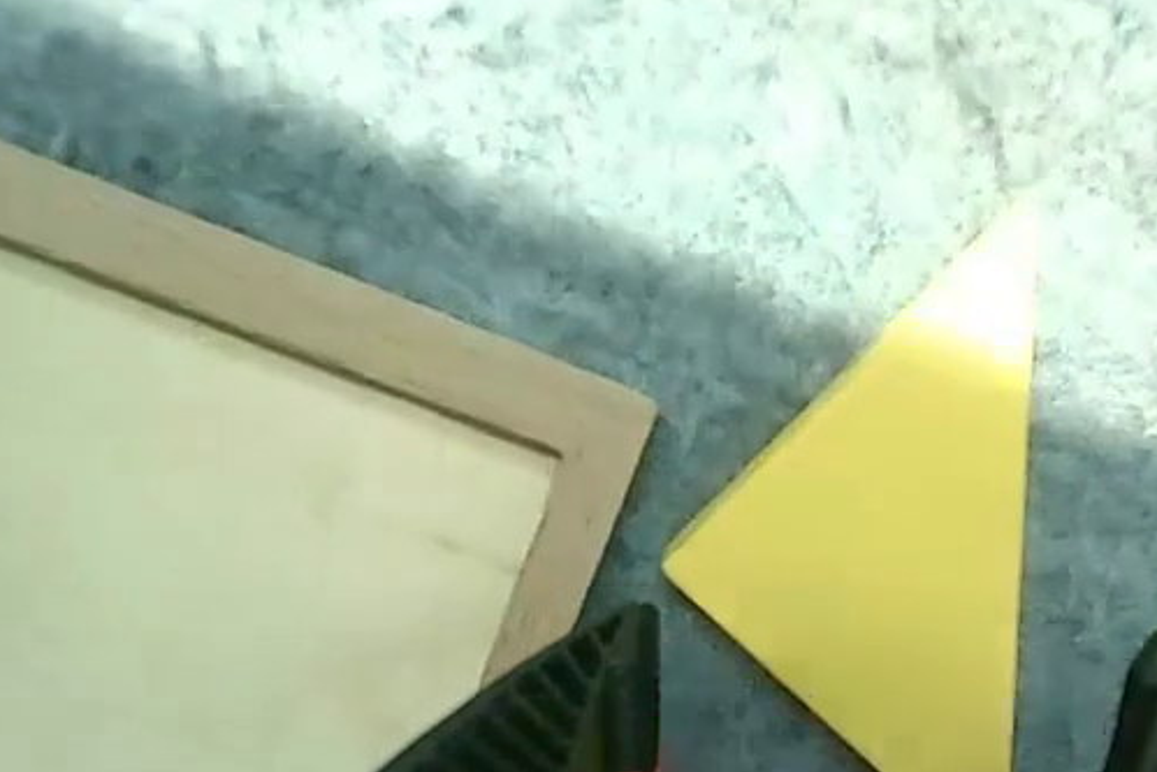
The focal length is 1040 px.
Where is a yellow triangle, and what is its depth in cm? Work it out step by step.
Position in the image: (861, 555)
Edge pixels: (689, 526), (1020, 543)
Apparent span = sqrt((1020 - 689)^2 + (543 - 526)^2) = 331 px
Physical span: about 4.4 cm
Distance from the camera = focal length * physical span / apparent span = 1040 * 4.4 / 331 = 13.8 cm
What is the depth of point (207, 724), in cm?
15.0
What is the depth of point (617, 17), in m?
0.13
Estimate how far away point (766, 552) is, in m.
0.14
